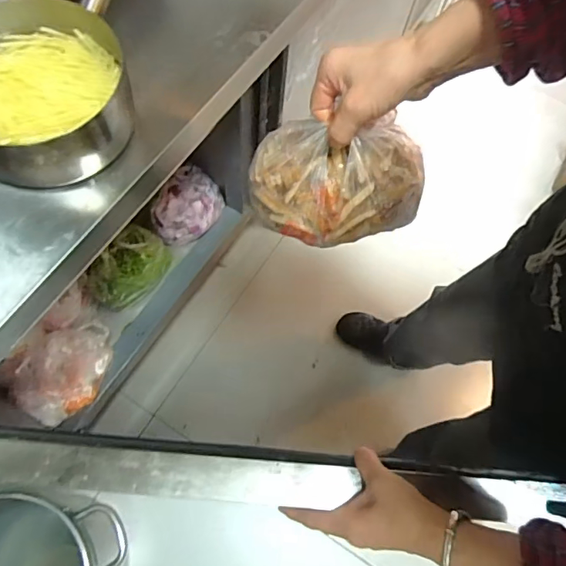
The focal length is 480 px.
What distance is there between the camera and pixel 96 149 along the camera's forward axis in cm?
52.1

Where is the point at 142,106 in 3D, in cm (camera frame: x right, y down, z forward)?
(-20.4, -25.7, 69.5)

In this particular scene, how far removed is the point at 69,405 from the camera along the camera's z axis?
0.949m

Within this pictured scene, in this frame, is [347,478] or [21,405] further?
[21,405]

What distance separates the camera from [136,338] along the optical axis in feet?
3.451

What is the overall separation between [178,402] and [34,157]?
0.836 m

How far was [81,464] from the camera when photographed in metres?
0.461

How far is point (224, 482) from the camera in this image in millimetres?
467

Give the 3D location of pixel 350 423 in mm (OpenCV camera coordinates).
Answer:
(172, 358, 1216)

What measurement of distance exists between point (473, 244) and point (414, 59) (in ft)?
4.007

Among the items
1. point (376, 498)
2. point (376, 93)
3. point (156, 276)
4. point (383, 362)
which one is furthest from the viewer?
point (383, 362)

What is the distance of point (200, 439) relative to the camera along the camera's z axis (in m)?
1.160

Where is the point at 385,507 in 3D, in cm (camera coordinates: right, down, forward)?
(9.4, 20.6, 43.9)

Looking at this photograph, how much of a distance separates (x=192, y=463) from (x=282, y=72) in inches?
24.33

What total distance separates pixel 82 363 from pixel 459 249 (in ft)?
3.709

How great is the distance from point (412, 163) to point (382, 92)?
0.093 m

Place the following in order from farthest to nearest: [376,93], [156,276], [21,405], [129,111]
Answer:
[156,276] > [21,405] > [129,111] > [376,93]

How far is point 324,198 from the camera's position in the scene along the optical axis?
17.84 inches

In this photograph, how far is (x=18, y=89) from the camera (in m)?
0.497

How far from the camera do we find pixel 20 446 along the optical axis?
47.0cm

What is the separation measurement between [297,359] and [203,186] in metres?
0.507

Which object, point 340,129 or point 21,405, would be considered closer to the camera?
point 340,129

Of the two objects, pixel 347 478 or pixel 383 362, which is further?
pixel 383 362
